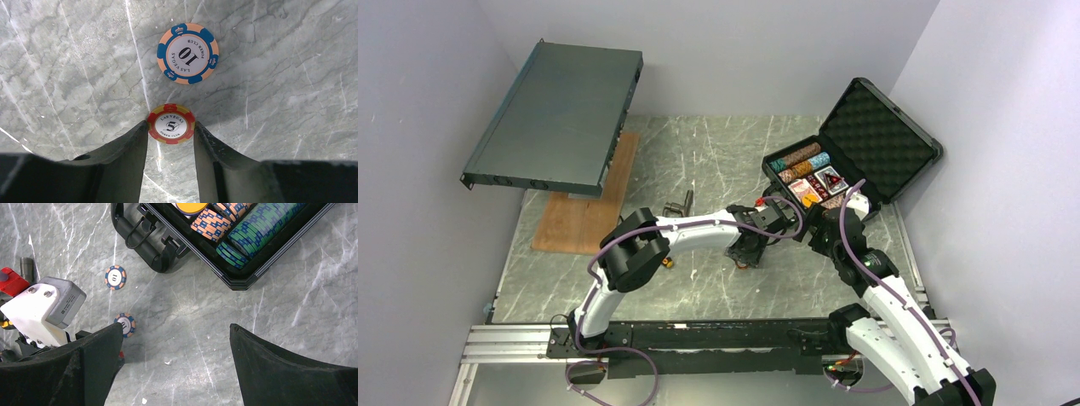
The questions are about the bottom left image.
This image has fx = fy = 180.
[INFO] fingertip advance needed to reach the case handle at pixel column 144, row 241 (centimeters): 15.5
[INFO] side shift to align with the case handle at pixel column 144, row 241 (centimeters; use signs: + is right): -5.0
